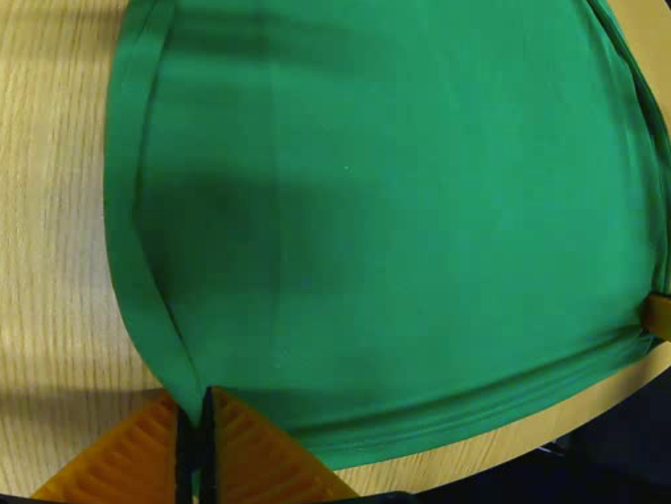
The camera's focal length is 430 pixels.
Question: What's the camera depth reading for pixel (554, 236)? No need to be exact.
Answer: 195 mm

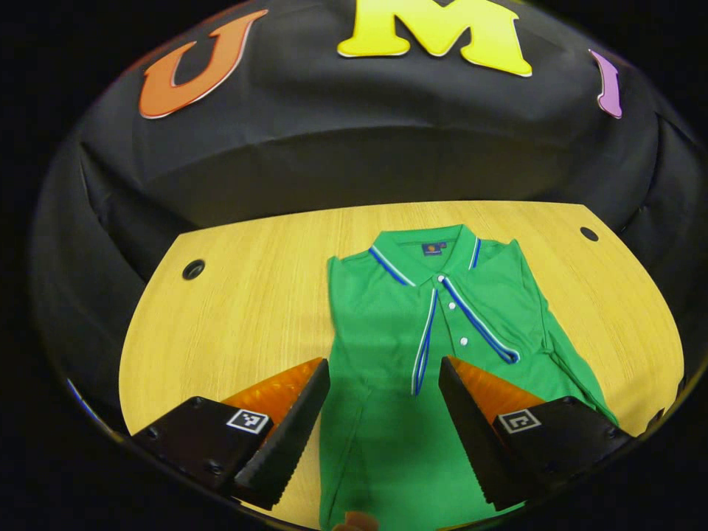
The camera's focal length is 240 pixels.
Question: What's the camera depth reading for the green polo shirt at pixel (391, 332)? No need to be exact.
Answer: 251 mm

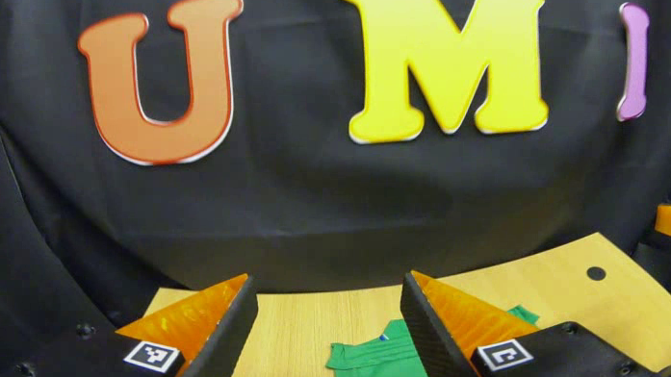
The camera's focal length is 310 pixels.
Question: What's the camera depth reading for pixel (426, 100)? No need to be exact.
Answer: 396 mm

